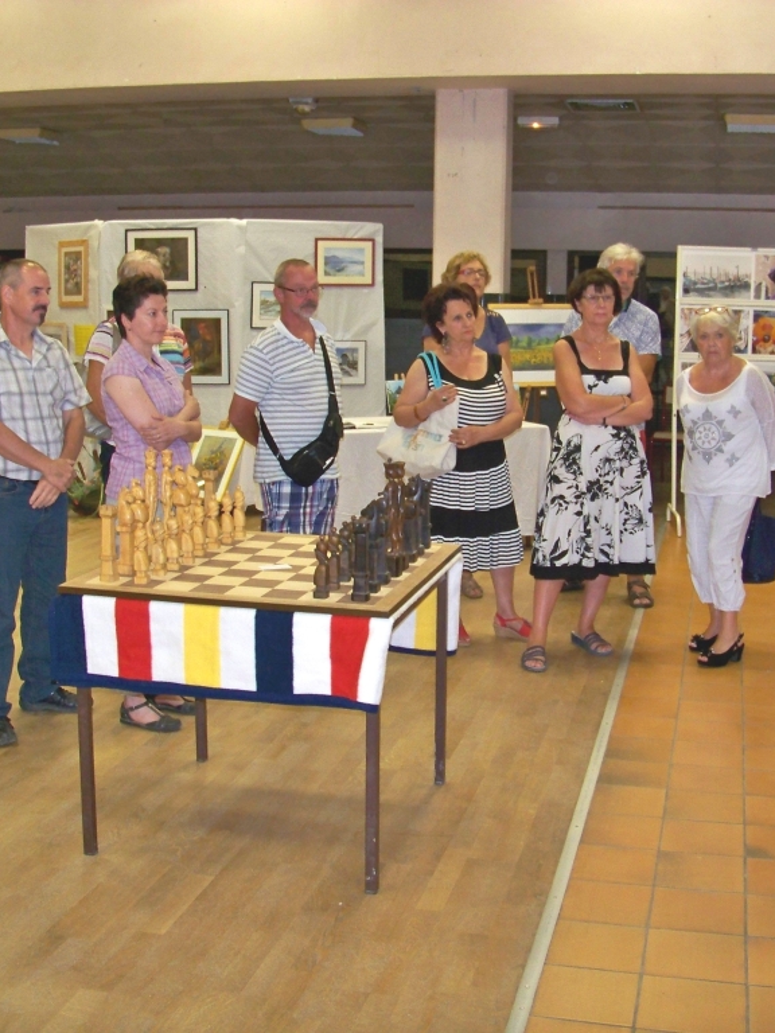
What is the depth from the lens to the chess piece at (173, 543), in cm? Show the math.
Edges: (171, 515), (172, 571)
Actual size parallel to the image plane: about 15.8 cm
Size in pixels = sqrt((172 - 171)^2 + (571 - 515)^2) = 56 px
Focal length: about 1310 px
Depth = focal length * actual size / size in pixels = 1310 * 15.8 / 56 = 369.6 cm
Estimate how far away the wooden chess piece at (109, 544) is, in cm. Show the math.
Edges: (108, 504), (109, 582)
Actual size parallel to the image plane: about 20.9 cm
Size in pixels = sqrt((109 - 108)^2 + (582 - 504)^2) = 78 px
Depth = focal length * actual size / size in pixels = 1310 * 20.9 / 78 = 351.0 cm
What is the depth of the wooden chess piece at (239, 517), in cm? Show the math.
Edges: (237, 485), (236, 542)
Actual size parallel to the image plane: about 17.9 cm
Size in pixels = sqrt((237 - 236)^2 + (542 - 485)^2) = 57 px
Depth = focal length * actual size / size in pixels = 1310 * 17.9 / 57 = 411.4 cm
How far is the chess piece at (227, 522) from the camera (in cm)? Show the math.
Edges: (226, 494), (226, 545)
Actual size parallel to the image plane: about 15.9 cm
Size in pixels = 545 - 494 = 51 px
Depth = focal length * actual size / size in pixels = 1310 * 15.9 / 51 = 408.4 cm
